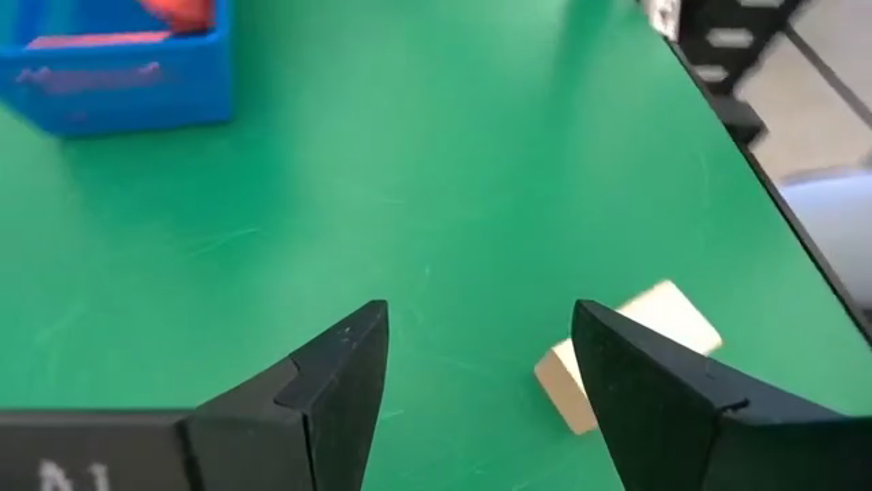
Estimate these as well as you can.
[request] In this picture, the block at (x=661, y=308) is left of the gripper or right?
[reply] Going by the photo, right.
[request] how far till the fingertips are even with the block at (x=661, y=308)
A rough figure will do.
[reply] About 5 centimeters, forward only.
